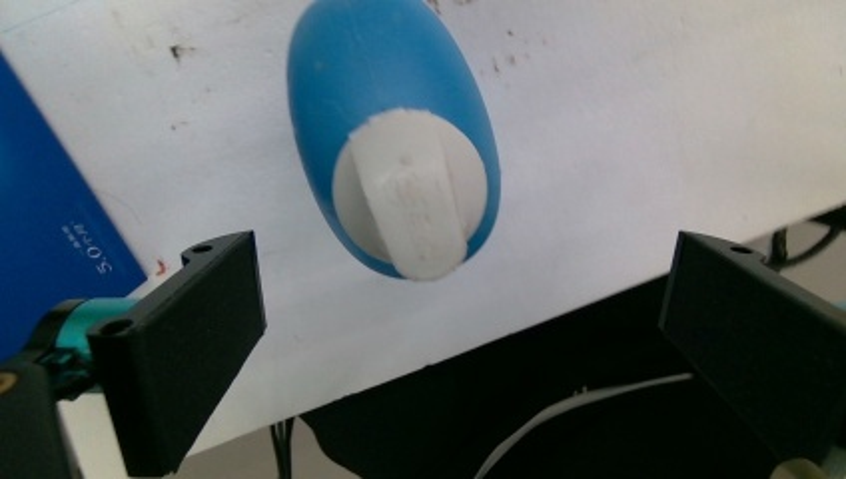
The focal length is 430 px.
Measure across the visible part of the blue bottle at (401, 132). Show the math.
Actual size ≈ 4.8 cm
Edges: (303, 157), (485, 112)
Size in pixels = √((485 − 303)² + (157 − 112)²) = 187 px
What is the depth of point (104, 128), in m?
0.252
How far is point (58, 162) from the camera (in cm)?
24.4
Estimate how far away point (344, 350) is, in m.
0.317
